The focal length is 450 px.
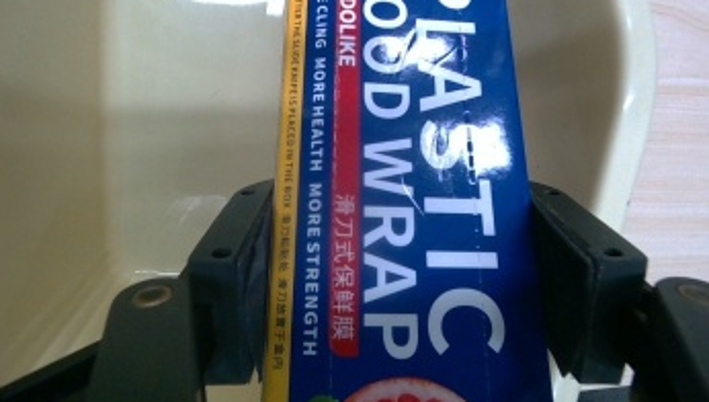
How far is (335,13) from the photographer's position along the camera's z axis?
9.5cm

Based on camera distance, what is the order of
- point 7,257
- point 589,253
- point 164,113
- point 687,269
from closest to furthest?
point 589,253 < point 7,257 < point 164,113 < point 687,269

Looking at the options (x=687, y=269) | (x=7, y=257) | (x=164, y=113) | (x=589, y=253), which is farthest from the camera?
(x=687, y=269)

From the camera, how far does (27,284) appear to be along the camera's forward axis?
15.2 centimetres

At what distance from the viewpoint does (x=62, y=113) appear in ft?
0.545

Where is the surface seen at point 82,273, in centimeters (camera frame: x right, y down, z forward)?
(-12.3, 3.3, 20.0)

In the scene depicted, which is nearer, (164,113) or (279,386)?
(279,386)

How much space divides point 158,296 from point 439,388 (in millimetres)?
50

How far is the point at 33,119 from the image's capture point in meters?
0.146

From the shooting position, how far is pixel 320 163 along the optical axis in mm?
88

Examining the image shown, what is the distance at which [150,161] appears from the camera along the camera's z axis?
0.218 meters

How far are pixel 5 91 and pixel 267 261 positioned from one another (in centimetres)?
10.9

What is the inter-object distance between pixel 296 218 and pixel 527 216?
46 millimetres

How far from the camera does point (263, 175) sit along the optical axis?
0.769 ft

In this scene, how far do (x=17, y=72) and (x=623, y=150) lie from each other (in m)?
0.171

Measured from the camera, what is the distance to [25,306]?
0.152m

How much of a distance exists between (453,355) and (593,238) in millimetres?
32

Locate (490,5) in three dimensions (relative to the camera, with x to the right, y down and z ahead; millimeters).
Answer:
(32, -46, 103)

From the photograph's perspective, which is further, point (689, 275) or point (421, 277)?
point (689, 275)

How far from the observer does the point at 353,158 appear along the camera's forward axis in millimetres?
89

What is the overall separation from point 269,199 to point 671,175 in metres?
0.310

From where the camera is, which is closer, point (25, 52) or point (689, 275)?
point (25, 52)

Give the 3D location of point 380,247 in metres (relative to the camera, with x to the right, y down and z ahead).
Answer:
(0.005, 0.009, 0.085)
